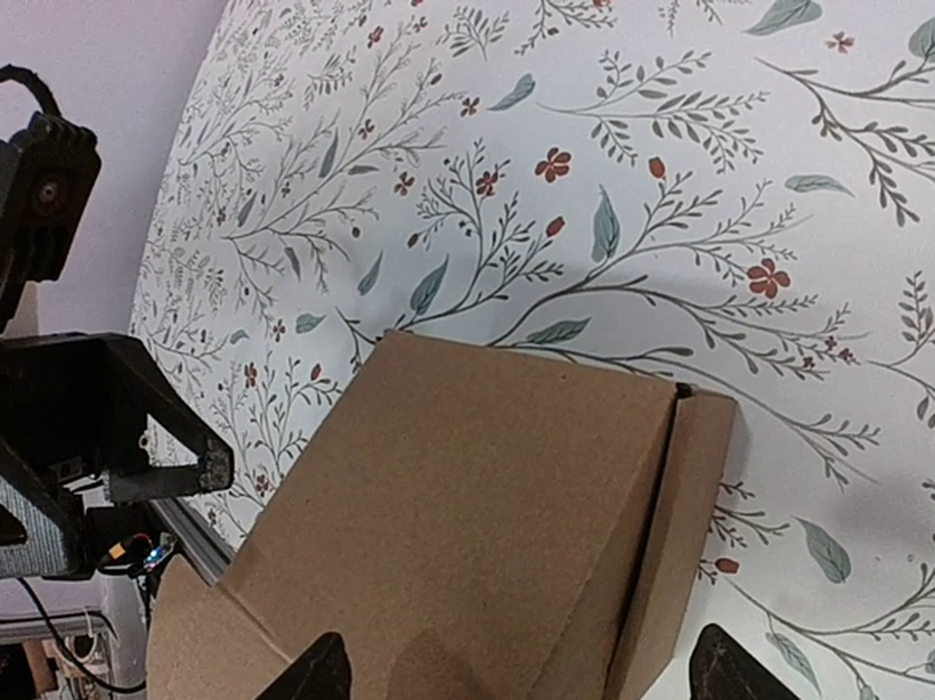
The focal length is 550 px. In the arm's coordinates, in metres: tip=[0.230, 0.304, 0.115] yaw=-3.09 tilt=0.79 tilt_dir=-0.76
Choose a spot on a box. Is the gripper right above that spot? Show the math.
Box: pixel (490, 517)
Going straight down, the gripper lands at: (551, 641)
Offset right in the picture: about -0.022 m
Offset up in the picture: about 0.024 m
Picture right, in the arm's axes = (cos(yaw), sin(yaw)) = (cos(-3.09), sin(-3.09)) = (-0.999, -0.052)
Picture up, in the arm's axes = (-sin(yaw), cos(yaw)) = (0.052, -0.999)
Move = offset right * picture right + offset up * picture up = -0.022 * (-0.999, -0.052) + 0.024 * (0.052, -0.999) = (0.023, -0.023) m
Target = tip + move = (0.230, 0.304) + (0.023, -0.023) = (0.253, 0.281) m
Length of the move = sqrt(0.023^2 + (-0.023)^2) = 0.033 m
Lined up (within 0.02 m)? 0.033 >= 0.02, so no
